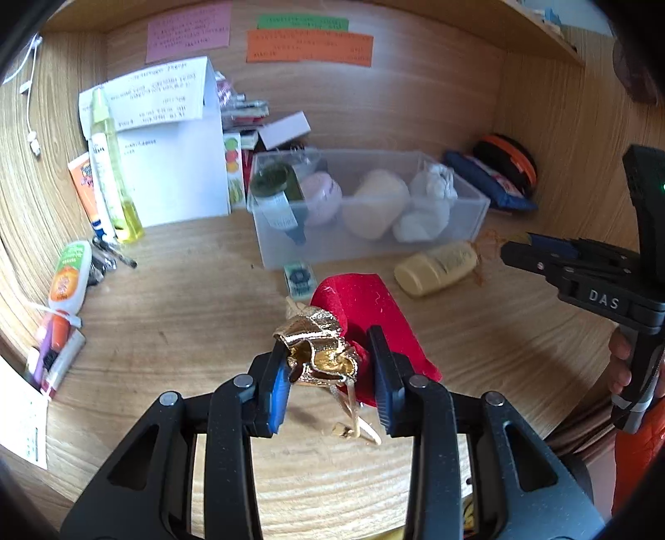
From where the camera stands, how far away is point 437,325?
0.210m

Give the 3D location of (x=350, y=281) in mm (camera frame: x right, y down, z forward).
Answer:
(9, 6, 132)

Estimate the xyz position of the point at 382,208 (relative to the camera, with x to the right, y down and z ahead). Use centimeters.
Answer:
(4.6, -5.6, 22.7)

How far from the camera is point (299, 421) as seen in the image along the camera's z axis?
14.4cm

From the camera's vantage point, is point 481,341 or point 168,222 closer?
point 481,341

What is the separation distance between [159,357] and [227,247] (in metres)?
0.147

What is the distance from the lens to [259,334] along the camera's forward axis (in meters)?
0.194

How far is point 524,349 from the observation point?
0.186 meters

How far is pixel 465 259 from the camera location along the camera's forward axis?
247 millimetres

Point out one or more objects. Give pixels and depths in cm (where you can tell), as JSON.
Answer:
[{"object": "yellow bottle", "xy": [110, 166]}, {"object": "red velvet pouch", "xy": [366, 308], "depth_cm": 12.7}, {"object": "white paper stand", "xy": [166, 137], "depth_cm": 23.8}, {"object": "small green-white packet", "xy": [298, 279], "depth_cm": 22.6}]

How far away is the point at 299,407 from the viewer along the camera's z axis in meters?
0.152

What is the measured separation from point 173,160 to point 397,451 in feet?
1.238

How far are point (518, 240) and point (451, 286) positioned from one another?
0.090 m

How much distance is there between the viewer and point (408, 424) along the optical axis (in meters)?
0.065

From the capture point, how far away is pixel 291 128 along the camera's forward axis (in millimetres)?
327

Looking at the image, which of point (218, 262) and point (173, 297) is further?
point (218, 262)

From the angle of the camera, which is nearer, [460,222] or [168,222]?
[460,222]

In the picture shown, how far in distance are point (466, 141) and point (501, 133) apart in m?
0.091
